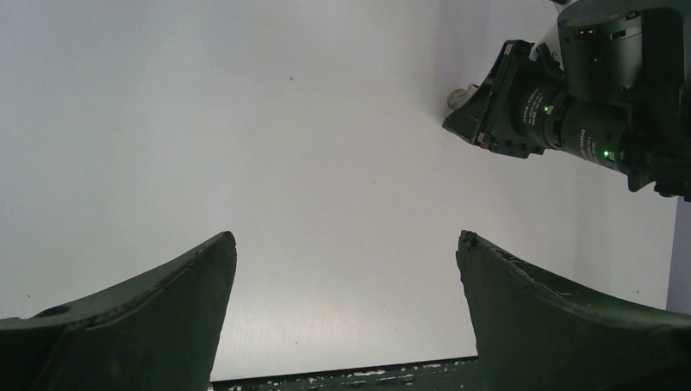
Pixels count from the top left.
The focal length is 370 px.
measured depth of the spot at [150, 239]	30.7 cm
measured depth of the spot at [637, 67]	21.3 cm
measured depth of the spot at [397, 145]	40.7 cm
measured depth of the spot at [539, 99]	30.1 cm
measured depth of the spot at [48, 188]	27.7 cm
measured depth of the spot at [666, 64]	20.3 cm
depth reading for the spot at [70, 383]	6.3 cm
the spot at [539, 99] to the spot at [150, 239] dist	34.2 cm
